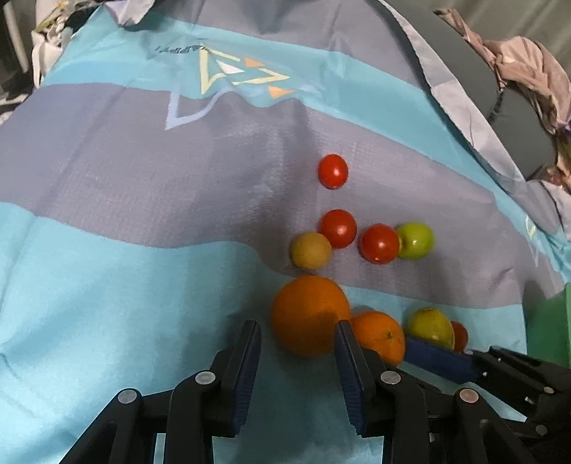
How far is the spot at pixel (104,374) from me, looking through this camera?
Maybe 10.3 centimeters.
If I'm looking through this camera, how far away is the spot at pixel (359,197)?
23.5 centimeters, roughly.
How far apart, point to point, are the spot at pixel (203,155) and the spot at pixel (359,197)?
Close to 14.0 centimeters.
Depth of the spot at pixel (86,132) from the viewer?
The camera is 18.1 centimeters from the spot at pixel (86,132).
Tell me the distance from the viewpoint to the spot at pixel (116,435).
I'd say 4.4 centimeters.
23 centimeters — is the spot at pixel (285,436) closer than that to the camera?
Yes
